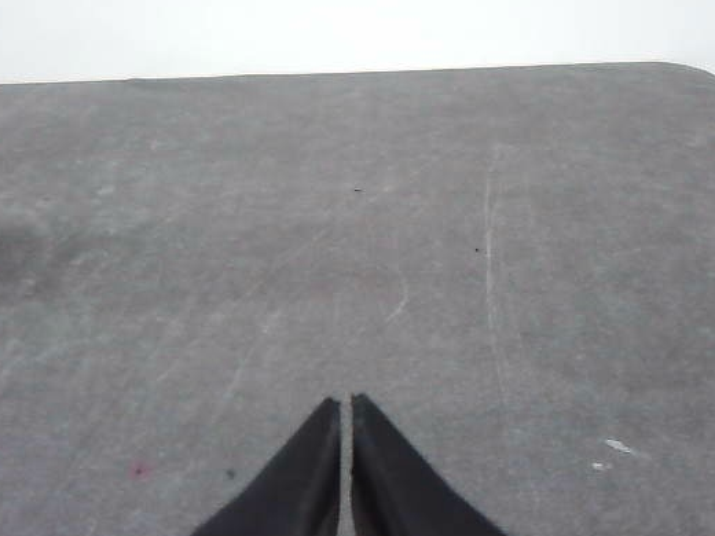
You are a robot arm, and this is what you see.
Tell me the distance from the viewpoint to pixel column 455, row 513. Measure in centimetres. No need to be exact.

The depth is 8 centimetres.

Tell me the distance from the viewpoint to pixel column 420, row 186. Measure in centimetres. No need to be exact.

The depth is 46 centimetres.

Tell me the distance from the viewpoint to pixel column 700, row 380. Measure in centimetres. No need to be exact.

The depth is 29 centimetres.

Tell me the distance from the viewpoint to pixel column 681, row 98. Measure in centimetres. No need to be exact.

The depth is 61 centimetres.

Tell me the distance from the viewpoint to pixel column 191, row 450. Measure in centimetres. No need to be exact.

The depth is 26 centimetres.

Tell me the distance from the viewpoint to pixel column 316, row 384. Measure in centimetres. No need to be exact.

The depth is 29 centimetres.

